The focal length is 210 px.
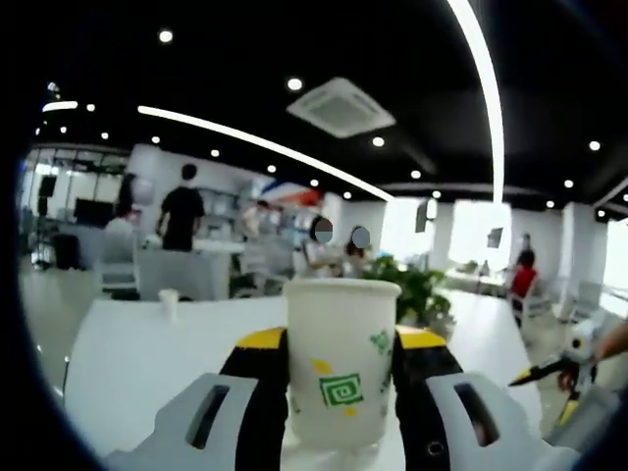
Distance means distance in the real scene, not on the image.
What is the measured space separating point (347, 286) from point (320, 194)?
6.548 m

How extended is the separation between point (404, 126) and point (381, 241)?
4.070 metres

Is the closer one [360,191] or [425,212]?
[425,212]

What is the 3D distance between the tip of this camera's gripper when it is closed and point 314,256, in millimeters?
1581

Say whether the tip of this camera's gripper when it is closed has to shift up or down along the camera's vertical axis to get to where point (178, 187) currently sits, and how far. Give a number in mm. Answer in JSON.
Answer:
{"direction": "up", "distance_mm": 597}

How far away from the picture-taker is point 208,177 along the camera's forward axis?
4.076 metres

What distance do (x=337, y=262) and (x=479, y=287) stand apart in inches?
96.53

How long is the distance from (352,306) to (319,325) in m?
0.017

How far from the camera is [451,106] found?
1842mm

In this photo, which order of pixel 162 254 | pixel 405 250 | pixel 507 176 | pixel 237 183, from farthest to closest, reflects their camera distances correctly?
pixel 405 250
pixel 237 183
pixel 507 176
pixel 162 254

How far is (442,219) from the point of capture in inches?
203.89

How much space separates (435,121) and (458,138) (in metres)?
0.573

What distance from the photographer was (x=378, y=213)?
6.484m

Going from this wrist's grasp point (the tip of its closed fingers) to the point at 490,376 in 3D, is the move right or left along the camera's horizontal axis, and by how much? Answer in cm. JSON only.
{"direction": "right", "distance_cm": 47.4}

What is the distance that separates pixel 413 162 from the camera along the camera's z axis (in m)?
3.850

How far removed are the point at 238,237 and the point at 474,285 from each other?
16.388 feet

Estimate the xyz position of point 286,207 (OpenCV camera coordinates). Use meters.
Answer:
(-1.363, -0.906, 5.613)

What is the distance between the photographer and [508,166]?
2.674 meters

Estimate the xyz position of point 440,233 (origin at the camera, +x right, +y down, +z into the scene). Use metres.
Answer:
(2.824, -0.201, 5.168)

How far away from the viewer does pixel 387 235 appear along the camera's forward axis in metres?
6.180

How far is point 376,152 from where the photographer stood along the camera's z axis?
379.8cm

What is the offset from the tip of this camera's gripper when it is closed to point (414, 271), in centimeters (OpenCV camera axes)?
(28.9, 6.1, 59.4)

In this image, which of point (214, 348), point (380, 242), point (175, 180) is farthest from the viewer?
point (380, 242)

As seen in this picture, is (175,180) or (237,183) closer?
(175,180)

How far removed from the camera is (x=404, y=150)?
3415 millimetres

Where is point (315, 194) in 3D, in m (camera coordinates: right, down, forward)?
(-0.618, -1.407, 6.336)

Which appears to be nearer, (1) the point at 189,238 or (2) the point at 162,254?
(2) the point at 162,254
